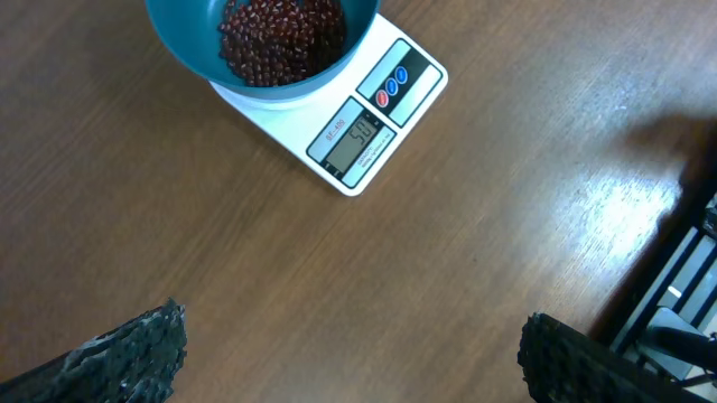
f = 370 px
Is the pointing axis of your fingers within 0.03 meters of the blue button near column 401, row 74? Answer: no
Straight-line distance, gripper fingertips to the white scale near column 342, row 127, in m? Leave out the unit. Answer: 0.256
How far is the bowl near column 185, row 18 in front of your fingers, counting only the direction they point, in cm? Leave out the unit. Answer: 24.6
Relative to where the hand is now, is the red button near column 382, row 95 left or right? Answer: right
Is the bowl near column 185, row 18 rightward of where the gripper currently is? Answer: no
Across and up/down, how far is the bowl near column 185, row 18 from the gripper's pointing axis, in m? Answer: left by 0.136; up by 0.077
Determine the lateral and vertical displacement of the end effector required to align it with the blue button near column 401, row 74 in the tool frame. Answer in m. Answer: right by 0.040; up by 0.030
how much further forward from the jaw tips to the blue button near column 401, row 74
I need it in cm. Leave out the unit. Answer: 28.4
